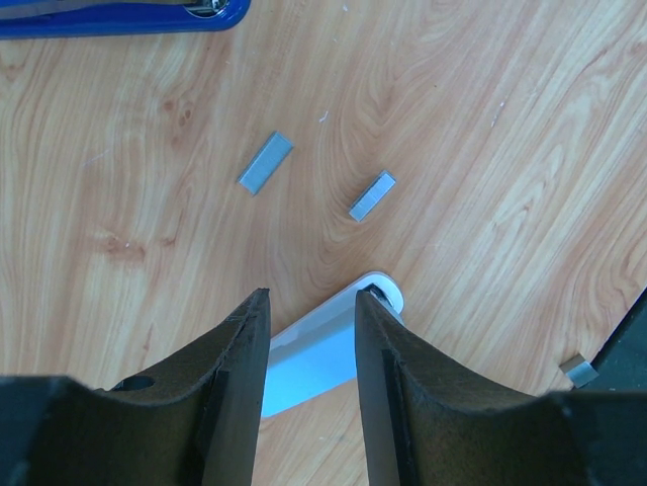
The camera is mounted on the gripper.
(1) Camera distance of the spot at pixel [537, 68]?
(A) 42.0 cm
(B) 21.5 cm
Solution: B
(2) Depth to the spot at pixel [578, 144], please.
(A) 22.3 cm
(B) 31.8 cm
Solution: A
(3) Along the viewing direction, how far away is the spot at pixel [209, 246]?
(A) 25.9 cm
(B) 52.1 cm
Solution: A
(4) Quick one: depth of the spot at pixel [119, 78]?
(A) 127.9 cm
(B) 41.4 cm
(C) 23.5 cm
(D) 72.7 cm
Solution: C
(5) What's the distance to the spot at pixel [580, 39] from the camera position?
(A) 21.0 cm
(B) 42.3 cm
(C) 29.8 cm
(D) 14.8 cm
Solution: A
(6) Measure the spot at pixel [209, 246] to the spot at pixel [119, 78], straight line.
(A) 17.3 cm
(B) 10.4 cm
Solution: B
(7) Distance of the spot at pixel [327, 58] from camera < 50 cm?
(A) Yes
(B) No
Solution: A
(8) Report the depth value at the spot at pixel [62, 257].
(A) 27.1 cm
(B) 76.1 cm
(C) 45.4 cm
(D) 127.5 cm
Solution: A
